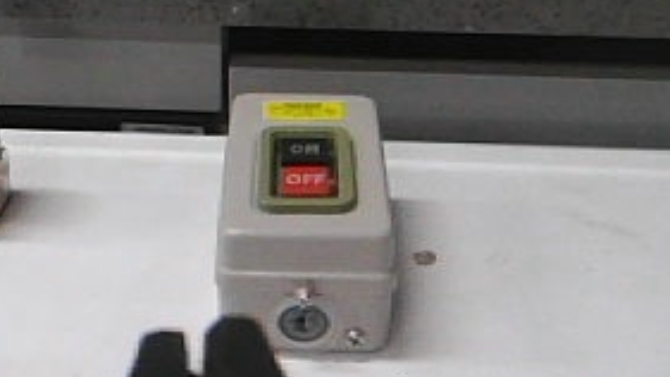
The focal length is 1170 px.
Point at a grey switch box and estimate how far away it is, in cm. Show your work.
Location: (306, 218)
Edge pixels: (220, 221), (392, 221)
Apparent span = 392 − 220 = 172 px
Physical span ≈ 5.6 cm
Distance from the camera = focal length × physical span / apparent span = 1170 × 5.6 / 172 = 38.1 cm
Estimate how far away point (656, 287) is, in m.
0.43
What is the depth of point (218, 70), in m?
0.53
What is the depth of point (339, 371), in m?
0.39
